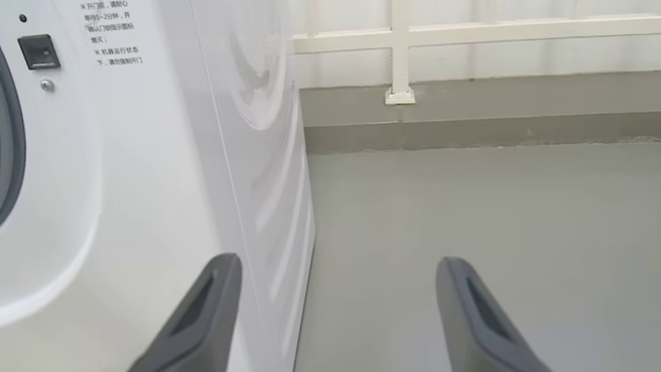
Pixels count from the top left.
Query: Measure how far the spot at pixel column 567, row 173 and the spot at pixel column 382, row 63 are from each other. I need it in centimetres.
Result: About 48.9 centimetres.
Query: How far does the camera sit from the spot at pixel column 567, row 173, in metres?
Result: Its depth is about 1.017 metres.
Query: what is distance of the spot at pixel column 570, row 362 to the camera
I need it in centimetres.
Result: Somewhere near 62.2 centimetres.
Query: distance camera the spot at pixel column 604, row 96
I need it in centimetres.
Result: 116.3 centimetres, roughly.
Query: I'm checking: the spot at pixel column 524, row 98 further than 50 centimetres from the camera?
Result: yes
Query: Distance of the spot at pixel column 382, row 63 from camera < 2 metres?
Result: yes
